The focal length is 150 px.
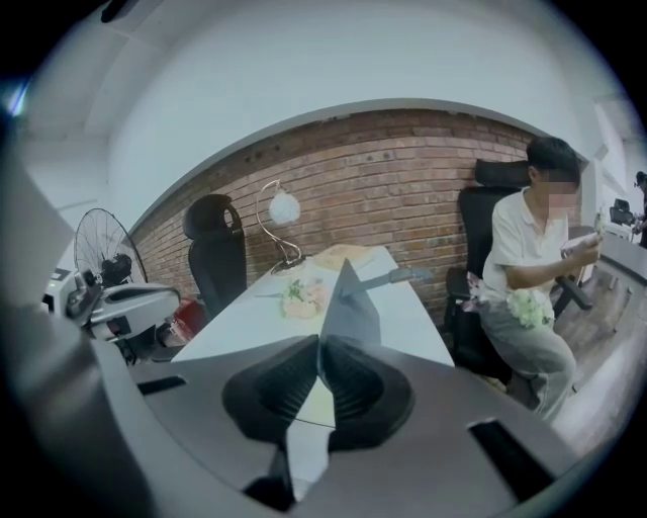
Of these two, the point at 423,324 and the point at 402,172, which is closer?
the point at 423,324

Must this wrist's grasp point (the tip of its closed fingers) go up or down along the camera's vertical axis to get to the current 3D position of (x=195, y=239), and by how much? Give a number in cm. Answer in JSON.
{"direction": "up", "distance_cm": 11.7}

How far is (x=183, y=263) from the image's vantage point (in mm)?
1070

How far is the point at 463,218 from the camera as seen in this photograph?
0.638m

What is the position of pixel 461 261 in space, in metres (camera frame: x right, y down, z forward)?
(0.832, 0.012, 0.749)

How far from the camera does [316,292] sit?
0.377m

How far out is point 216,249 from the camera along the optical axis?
490 mm

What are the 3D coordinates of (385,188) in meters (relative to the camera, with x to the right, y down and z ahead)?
(0.304, -0.356, 0.696)

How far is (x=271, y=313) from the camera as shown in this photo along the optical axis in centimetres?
41.2

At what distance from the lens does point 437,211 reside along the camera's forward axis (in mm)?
689

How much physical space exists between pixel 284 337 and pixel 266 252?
2.261 ft

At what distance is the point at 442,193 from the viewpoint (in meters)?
0.653

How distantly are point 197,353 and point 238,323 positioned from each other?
0.452 ft

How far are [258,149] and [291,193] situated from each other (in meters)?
0.334

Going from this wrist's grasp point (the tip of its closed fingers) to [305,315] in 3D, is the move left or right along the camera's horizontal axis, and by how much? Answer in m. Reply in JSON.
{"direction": "left", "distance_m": 0.039}

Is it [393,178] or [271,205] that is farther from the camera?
[393,178]

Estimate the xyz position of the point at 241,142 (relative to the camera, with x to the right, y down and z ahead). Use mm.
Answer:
(-424, -595, 603)

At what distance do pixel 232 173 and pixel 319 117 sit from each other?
59.3 cm

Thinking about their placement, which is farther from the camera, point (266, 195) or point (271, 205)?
point (266, 195)

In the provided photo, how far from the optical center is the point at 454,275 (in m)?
0.523

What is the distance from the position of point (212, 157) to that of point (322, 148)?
0.610 m

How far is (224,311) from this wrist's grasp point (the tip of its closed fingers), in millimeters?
506

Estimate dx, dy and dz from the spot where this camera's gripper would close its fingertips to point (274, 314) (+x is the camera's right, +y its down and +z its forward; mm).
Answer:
(-135, 100, 297)

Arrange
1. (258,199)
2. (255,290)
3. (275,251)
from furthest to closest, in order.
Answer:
(275,251) > (258,199) > (255,290)

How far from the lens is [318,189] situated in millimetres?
746

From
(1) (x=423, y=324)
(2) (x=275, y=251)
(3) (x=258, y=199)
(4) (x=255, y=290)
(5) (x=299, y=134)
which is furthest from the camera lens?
(2) (x=275, y=251)

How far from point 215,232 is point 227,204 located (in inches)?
7.06
